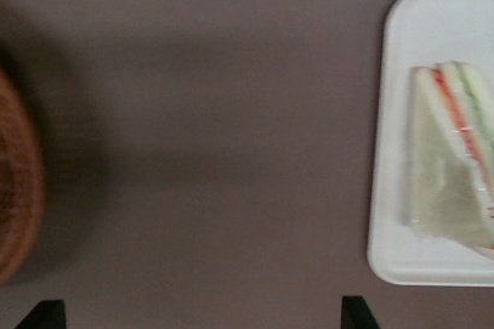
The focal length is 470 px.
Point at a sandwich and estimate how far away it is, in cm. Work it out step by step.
Pixel: (467, 197)
Edge pixels: (418, 68), (482, 248)
Size in the image = sqrt((482 - 418)^2 + (248 - 68)^2) = 191 px
True size ≈ 16.0 cm
Distance = focal length * true size / size in the image = 470 * 16.0 / 191 = 39.4 cm
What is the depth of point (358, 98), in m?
0.398
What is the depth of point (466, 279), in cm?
44.7
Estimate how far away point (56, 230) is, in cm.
45.0
